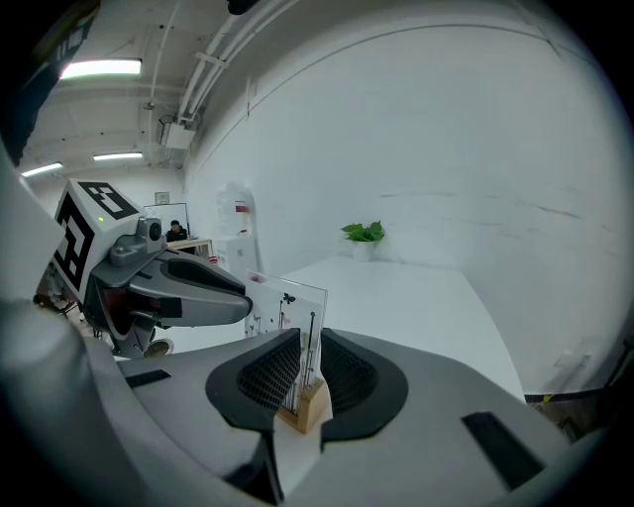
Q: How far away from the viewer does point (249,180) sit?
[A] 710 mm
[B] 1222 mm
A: B
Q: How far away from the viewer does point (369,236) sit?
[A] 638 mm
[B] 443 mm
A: A
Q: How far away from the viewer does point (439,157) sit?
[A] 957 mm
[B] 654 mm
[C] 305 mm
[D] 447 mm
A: D
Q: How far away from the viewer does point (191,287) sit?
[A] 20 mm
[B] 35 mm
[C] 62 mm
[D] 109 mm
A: D
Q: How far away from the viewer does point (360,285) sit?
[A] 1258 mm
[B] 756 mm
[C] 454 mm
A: C
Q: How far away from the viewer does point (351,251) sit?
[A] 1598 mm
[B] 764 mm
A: B
